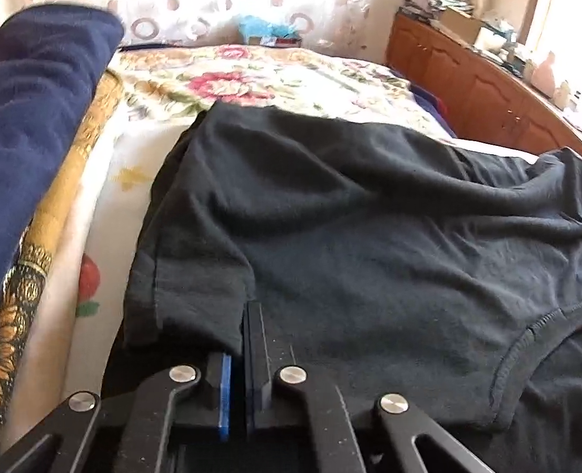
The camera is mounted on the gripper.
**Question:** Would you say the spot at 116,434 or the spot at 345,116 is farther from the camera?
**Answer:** the spot at 345,116

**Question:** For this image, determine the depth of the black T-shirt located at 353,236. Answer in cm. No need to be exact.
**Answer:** 17 cm

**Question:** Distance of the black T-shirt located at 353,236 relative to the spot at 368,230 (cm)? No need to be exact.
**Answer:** 1 cm

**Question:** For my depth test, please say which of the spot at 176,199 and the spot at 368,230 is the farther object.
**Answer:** the spot at 368,230

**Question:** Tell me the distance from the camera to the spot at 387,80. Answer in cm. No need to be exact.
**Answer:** 115 cm

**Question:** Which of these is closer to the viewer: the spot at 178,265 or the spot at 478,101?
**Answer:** the spot at 178,265

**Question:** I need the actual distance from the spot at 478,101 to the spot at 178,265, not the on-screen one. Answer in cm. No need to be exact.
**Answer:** 164 cm

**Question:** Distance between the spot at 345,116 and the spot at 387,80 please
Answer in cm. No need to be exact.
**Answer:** 47 cm

